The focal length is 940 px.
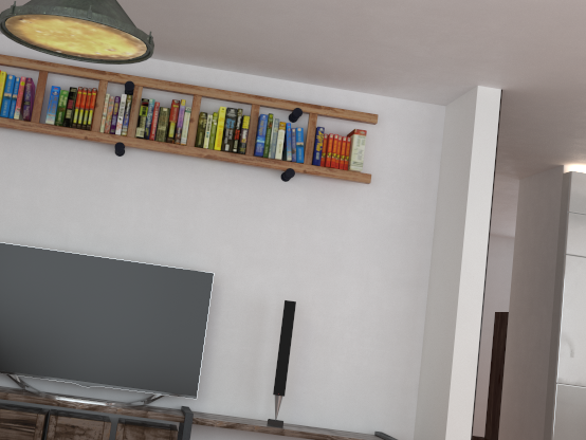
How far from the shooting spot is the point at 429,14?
430cm

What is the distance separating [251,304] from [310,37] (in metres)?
1.64

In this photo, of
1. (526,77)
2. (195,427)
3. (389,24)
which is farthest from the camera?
(195,427)

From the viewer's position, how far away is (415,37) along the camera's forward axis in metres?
4.65

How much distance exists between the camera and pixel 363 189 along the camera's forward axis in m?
5.74

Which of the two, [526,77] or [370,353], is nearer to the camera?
[526,77]

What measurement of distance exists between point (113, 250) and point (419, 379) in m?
1.96

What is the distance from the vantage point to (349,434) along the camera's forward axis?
5.42 metres

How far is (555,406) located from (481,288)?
6.63ft

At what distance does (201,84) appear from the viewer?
562 centimetres

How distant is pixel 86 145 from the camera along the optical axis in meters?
5.46

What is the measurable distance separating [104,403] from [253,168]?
1616mm

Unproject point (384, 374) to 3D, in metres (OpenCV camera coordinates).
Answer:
(0.53, 0.91, 5.65)

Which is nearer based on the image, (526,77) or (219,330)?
(526,77)

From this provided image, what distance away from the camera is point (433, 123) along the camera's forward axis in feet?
19.2

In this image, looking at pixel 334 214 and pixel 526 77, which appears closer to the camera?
pixel 526 77

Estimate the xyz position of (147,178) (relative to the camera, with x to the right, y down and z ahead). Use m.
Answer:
(-0.86, -0.25, 5.51)

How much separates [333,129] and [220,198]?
82 cm

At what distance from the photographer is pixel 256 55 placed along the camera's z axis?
5.27 metres

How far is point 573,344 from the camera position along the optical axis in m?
6.90

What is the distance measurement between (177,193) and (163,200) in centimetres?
9

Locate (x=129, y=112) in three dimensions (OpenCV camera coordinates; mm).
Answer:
(-947, -622, 5366)

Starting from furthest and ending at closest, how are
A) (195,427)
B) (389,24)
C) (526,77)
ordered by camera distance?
(195,427)
(526,77)
(389,24)
